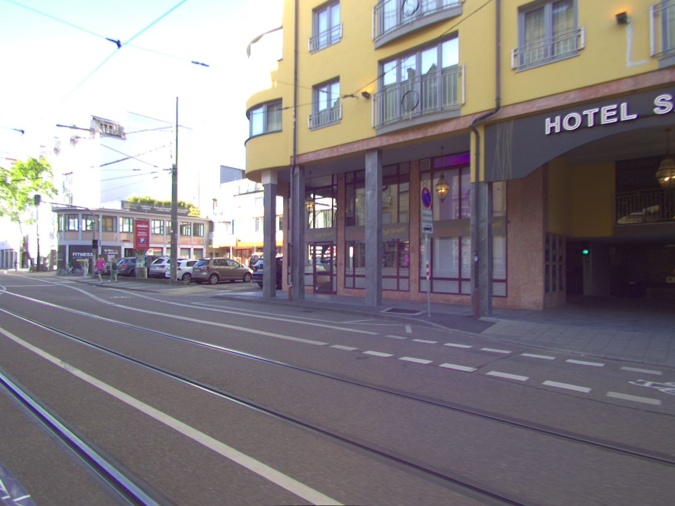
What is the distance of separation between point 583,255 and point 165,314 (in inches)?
677

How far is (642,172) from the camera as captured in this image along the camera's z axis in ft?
60.1

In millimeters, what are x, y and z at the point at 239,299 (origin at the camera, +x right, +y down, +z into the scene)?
(-3954, 1820, 16791)

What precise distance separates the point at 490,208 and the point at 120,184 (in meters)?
49.4

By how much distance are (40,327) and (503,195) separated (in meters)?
13.4

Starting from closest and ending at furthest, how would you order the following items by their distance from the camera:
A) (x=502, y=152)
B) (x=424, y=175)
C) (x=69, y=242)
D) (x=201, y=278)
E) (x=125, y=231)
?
1. (x=502, y=152)
2. (x=424, y=175)
3. (x=201, y=278)
4. (x=69, y=242)
5. (x=125, y=231)

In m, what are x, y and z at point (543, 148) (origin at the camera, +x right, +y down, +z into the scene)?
(4.92, -2.44, 10.27)

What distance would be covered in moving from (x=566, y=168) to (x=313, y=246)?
1062 cm

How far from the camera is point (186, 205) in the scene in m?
56.4

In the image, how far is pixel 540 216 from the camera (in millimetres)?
12891

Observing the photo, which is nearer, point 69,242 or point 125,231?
point 69,242

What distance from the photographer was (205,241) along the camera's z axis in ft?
170

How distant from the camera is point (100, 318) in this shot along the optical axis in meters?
11.2

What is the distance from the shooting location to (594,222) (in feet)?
51.1

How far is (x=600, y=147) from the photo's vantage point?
550 inches

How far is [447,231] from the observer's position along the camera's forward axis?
14770 mm

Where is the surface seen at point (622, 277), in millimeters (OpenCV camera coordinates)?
(17558, 1463, 26680)

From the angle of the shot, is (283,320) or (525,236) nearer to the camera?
(283,320)

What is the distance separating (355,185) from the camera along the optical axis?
17.5 metres

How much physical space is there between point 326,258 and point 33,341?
45.9ft

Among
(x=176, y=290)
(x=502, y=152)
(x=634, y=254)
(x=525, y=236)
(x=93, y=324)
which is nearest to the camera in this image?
(x=93, y=324)

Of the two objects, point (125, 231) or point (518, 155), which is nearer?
point (518, 155)

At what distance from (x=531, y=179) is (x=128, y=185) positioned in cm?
4918
